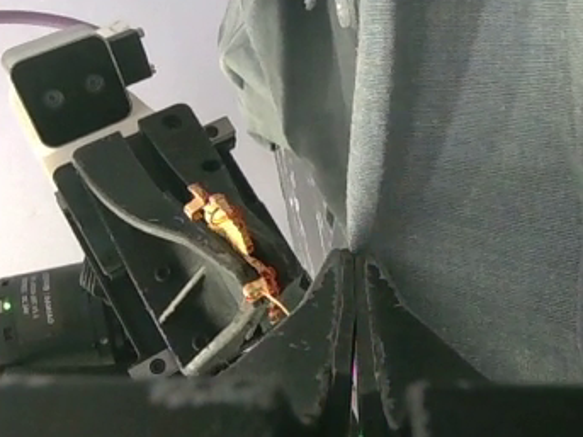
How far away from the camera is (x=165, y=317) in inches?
9.97

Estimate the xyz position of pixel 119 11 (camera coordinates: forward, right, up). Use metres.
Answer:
(0.747, -0.190, 0.231)

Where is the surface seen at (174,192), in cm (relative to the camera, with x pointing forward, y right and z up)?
(26.7, -4.5, 1.0)

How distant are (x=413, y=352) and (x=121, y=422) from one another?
5.8 cm

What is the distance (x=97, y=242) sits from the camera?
27.1 centimetres

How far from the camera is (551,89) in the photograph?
12.2 centimetres

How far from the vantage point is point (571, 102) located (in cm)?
12.0

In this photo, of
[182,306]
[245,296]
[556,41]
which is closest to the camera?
[556,41]

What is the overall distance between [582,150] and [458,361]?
0.058 meters

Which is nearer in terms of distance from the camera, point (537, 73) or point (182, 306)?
point (537, 73)

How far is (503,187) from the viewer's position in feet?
0.433

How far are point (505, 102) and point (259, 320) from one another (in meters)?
0.101

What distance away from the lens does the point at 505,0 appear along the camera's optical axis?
0.122 metres

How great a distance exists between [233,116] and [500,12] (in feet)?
2.374

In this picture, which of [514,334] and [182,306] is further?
[182,306]

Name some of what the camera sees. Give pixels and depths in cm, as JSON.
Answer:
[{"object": "brooch", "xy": [233, 235], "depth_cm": 19.9}]

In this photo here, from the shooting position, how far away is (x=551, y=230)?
13.1cm

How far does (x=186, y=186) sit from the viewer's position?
264 millimetres
